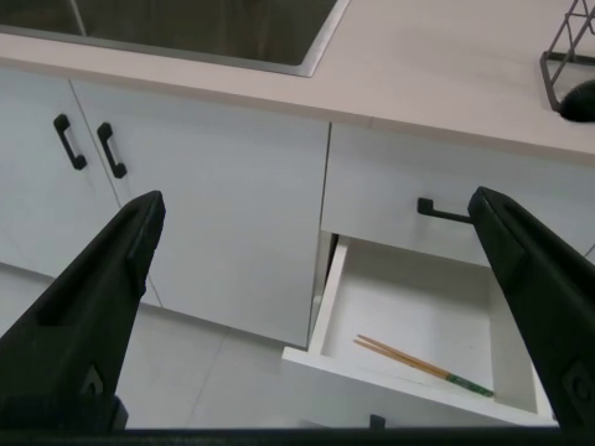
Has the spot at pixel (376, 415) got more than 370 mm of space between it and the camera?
Yes.

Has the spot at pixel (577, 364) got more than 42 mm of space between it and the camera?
Yes.

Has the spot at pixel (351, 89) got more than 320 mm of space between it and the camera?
Yes.

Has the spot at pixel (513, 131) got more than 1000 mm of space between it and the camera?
No.

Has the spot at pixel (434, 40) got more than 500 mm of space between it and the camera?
Yes.

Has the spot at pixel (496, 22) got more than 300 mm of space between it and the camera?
Yes.

